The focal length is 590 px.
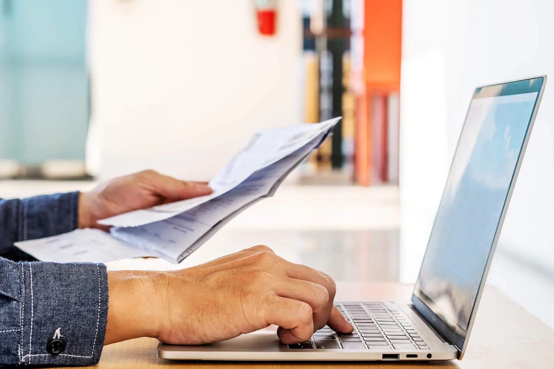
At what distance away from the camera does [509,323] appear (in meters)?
0.48

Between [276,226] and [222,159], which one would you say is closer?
[276,226]

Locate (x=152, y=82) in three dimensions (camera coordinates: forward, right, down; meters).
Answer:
(4.13, -0.87, -0.71)

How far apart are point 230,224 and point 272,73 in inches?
81.0

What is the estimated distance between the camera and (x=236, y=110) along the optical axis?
4.18 metres

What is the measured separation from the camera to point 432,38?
207 centimetres

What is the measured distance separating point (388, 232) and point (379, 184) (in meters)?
2.13

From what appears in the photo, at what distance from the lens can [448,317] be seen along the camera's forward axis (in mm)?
413

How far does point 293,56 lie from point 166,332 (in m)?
3.87

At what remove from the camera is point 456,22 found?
1524mm

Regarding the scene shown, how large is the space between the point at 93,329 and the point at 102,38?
403cm

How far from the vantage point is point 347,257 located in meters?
1.73

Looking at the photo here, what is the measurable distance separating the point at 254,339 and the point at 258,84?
3.82m

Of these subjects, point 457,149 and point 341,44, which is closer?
point 457,149

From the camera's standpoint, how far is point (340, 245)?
1.93 meters

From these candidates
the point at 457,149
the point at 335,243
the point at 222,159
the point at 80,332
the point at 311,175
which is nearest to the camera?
the point at 80,332

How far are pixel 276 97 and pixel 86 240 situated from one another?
354 cm

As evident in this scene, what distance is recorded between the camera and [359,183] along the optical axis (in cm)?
424

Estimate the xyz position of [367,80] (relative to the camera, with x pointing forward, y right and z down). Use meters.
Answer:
(3.66, 0.56, -0.65)

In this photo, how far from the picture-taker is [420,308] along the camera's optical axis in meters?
0.49

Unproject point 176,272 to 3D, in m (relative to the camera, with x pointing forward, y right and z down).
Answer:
(0.42, -0.07, 0.06)

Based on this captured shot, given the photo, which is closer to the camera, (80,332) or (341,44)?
(80,332)

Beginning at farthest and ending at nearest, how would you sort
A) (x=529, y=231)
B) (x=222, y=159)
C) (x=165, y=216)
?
(x=222, y=159) > (x=529, y=231) > (x=165, y=216)
